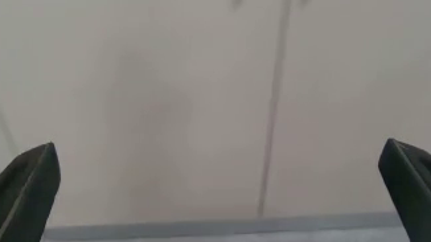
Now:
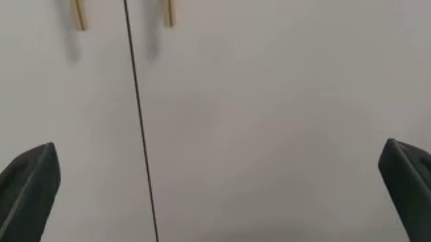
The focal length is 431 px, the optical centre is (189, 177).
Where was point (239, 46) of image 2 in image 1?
[372, 4]
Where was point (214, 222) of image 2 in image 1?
[314, 167]
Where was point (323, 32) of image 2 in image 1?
out of view
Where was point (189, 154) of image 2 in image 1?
[309, 99]
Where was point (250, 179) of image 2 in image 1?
[354, 125]
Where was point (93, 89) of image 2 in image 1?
[247, 37]
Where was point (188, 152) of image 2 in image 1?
[309, 98]
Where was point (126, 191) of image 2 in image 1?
[249, 133]
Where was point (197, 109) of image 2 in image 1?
[326, 58]
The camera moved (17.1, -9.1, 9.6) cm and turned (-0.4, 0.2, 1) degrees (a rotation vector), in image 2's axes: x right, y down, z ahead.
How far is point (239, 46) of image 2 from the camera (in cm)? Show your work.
Same point in image 1: (372, 4)
Lens distortion: small
With the camera's turn undone = (372, 4) rotated by (0.4, -0.2, -1) degrees = (368, -2)
Disparity in x = 368 − 239 = 129 px
Pixels from centre = 368 − 189 = 179 px
Depth = (focal length × move right − pixels from centre × move ahead) ÷ disparity = (431 × 17.1 − 179 × 9.6) ÷ 129 = (7370.1 − 1718.4) ÷ 129 = 5651.7 ÷ 129 = 43.8 cm
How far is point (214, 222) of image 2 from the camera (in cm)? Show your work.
Same point in image 1: (314, 167)
Lens distortion: small
With the camera's turn undone = (314, 167) rotated by (0.4, -0.2, -1) degrees = (312, 162)
Disparity in x = 312 − 214 = 98 px
Pixels from centre = 312 − 189 = 123 px
Depth = (focal length × move right − pixels from centre × move ahead) ÷ disparity = (431 × 17.1 − 123 × 9.6) ÷ 98 = (7370.1 − 1180.8) ÷ 98 = 6189.3 ÷ 98 = 63.2 cm
